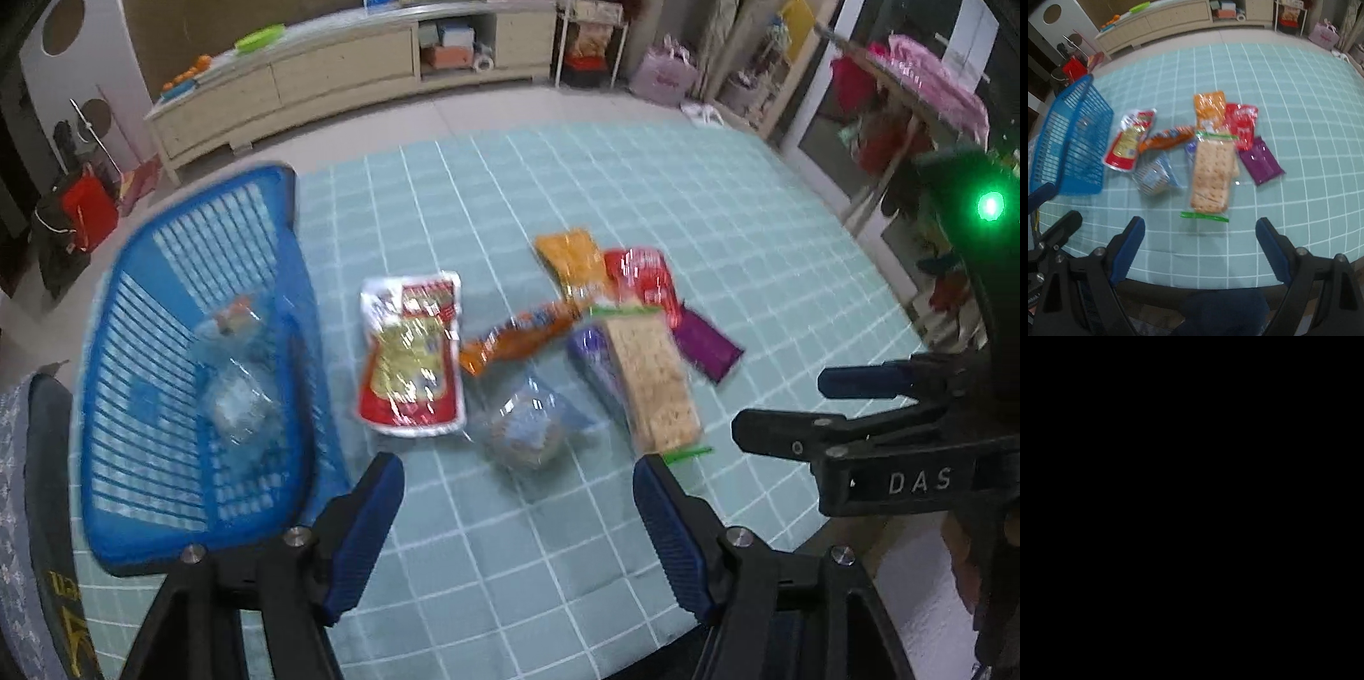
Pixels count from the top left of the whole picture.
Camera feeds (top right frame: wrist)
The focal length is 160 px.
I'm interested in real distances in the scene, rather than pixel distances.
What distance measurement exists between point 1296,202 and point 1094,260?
255 millimetres

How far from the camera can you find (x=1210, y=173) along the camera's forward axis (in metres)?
0.215

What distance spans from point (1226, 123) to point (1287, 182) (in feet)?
0.455

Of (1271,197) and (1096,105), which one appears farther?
(1096,105)

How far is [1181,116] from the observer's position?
289 mm

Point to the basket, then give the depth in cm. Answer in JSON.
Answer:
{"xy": [1070, 144], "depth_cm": 18.8}

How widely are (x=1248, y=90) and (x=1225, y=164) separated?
17.5 cm

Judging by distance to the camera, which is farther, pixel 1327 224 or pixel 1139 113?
pixel 1139 113

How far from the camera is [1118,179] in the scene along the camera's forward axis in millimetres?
280

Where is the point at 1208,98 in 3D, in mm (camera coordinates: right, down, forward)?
(23, -133, 282)

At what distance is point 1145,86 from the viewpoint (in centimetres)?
34.0

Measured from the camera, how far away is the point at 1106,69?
117.6 cm

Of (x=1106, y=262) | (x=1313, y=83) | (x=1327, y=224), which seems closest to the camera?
(x=1106, y=262)

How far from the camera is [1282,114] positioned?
251mm

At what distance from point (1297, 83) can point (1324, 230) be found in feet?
0.998

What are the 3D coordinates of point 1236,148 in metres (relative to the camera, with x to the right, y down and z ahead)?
(0.063, -0.031, 0.242)

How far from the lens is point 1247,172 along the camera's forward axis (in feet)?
0.774

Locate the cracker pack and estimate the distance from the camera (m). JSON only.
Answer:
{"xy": [1212, 176], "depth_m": 0.213}

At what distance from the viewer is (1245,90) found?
0.919 feet
